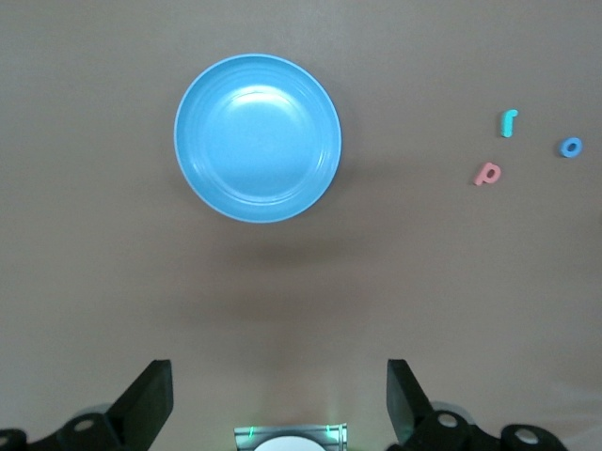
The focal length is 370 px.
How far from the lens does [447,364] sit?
0.583 meters

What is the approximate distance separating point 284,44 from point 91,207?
0.324 m

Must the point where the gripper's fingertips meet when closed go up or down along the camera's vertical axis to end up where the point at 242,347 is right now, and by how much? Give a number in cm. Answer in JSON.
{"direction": "down", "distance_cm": 12.0}

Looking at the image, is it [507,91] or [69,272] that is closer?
[507,91]

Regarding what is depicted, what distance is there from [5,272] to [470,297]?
674mm

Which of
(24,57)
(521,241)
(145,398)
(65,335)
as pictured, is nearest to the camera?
(145,398)

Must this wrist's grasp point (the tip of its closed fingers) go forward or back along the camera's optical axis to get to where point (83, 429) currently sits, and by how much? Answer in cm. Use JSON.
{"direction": "back", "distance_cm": 6.4}

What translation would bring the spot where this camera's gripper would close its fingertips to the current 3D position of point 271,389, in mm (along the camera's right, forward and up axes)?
(-43, 429, -199)

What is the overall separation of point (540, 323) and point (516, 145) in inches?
11.32

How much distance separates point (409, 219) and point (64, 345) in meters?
0.550

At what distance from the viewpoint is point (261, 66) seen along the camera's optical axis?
16.30 inches

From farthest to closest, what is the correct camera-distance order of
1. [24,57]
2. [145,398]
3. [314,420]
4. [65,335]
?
[314,420] > [65,335] > [24,57] > [145,398]

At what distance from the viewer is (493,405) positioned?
0.616 meters

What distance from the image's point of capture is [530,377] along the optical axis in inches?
23.49

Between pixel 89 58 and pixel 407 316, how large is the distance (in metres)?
0.539

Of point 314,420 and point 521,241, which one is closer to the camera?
point 521,241

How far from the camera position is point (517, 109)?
45.0cm

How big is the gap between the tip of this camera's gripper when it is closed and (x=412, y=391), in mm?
64

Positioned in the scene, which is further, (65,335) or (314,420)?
(314,420)

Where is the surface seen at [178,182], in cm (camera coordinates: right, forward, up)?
(-16.3, 47.3, 6.1)

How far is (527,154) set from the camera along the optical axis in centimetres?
47.0

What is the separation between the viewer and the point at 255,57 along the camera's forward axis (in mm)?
402

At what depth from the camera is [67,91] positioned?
431 millimetres

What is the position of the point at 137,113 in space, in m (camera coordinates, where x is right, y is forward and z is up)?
(-0.203, 0.442, 0.142)

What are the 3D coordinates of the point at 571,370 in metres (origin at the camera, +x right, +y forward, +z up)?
(0.439, 0.594, -0.232)

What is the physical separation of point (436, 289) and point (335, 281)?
0.152m

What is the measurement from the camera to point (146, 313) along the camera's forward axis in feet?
1.769
